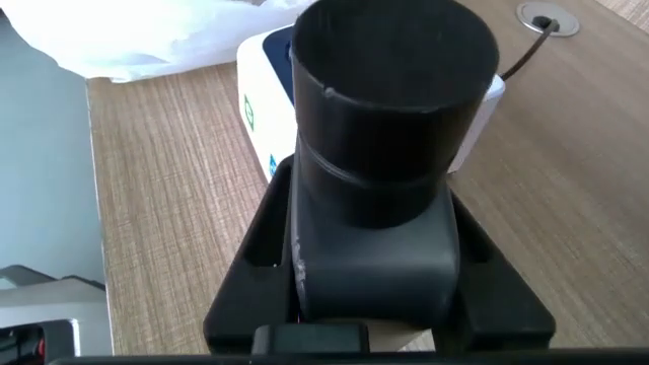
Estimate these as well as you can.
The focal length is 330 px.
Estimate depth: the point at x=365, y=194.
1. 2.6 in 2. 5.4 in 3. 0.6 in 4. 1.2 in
1. 2.6 in
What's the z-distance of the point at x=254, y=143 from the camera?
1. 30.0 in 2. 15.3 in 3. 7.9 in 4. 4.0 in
3. 7.9 in
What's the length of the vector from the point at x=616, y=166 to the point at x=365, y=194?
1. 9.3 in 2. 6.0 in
1. 9.3 in
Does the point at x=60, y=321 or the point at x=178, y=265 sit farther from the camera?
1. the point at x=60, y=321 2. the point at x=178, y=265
1. the point at x=60, y=321
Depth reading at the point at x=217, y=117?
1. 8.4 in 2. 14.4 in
1. 8.4 in
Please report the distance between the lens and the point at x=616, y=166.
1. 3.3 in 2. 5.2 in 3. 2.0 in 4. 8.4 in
4. 8.4 in
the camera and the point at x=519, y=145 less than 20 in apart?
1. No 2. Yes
2. Yes
